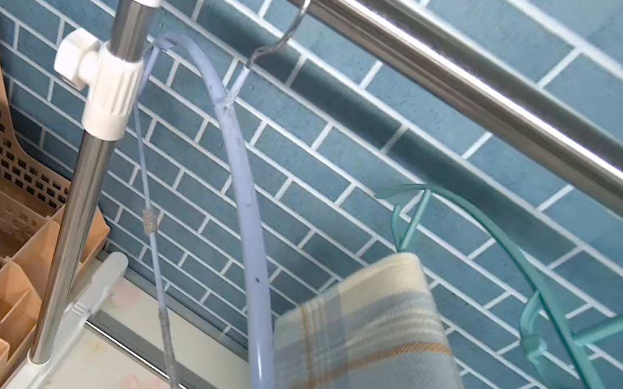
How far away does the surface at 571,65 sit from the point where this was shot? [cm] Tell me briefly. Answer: Measured from the camera, the surface at 571,65 is 39.7cm away.
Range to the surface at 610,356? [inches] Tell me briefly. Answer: The camera sees the surface at 610,356 at a depth of 21.4in.
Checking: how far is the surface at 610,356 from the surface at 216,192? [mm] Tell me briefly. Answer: The actual distance between the surface at 610,356 and the surface at 216,192 is close to 501mm.
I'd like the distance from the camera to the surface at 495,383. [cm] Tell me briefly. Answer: The surface at 495,383 is at a depth of 59.3cm.
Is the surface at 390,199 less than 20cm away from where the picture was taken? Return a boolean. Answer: false
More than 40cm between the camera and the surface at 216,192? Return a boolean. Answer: true
